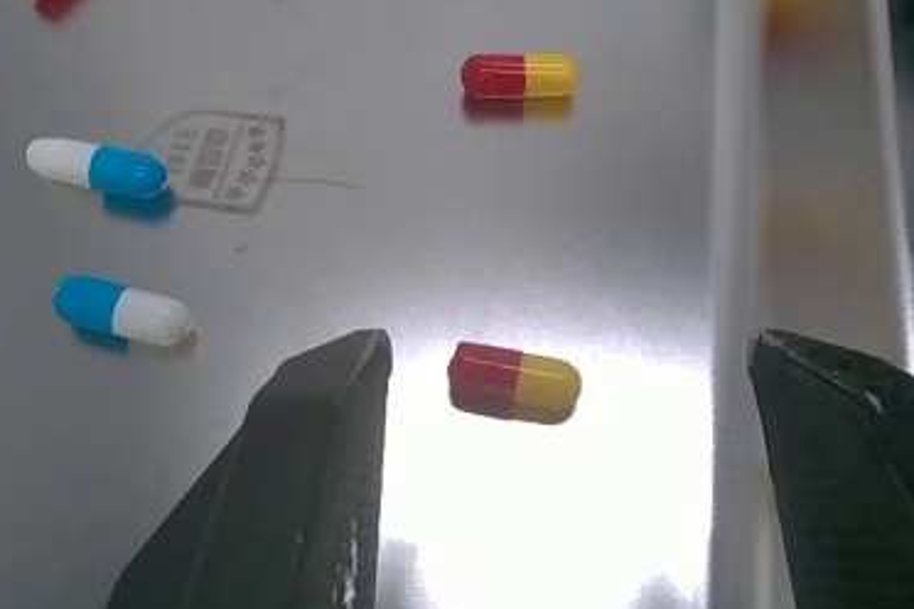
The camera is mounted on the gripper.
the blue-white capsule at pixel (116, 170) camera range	15.0 centimeters.
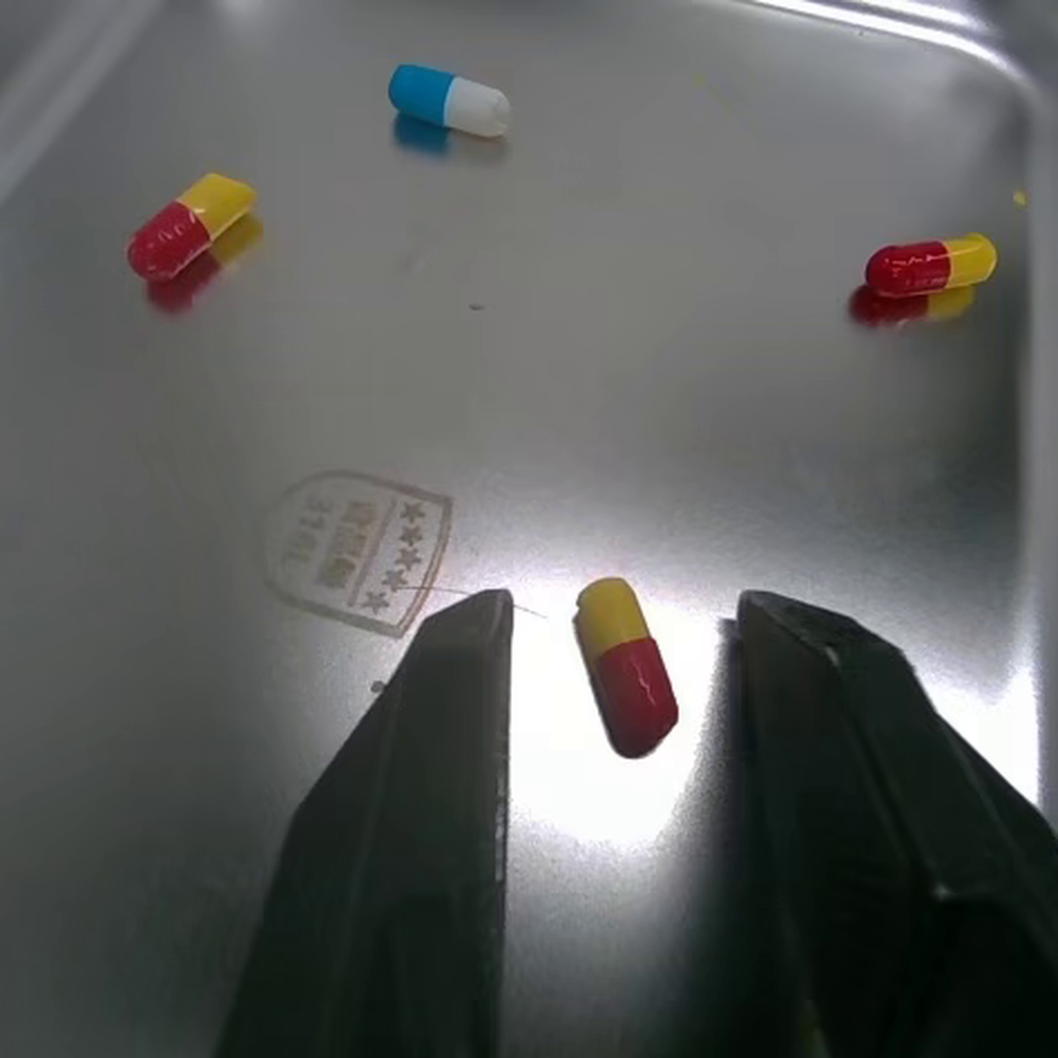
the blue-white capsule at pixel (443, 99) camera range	13.7 centimeters.
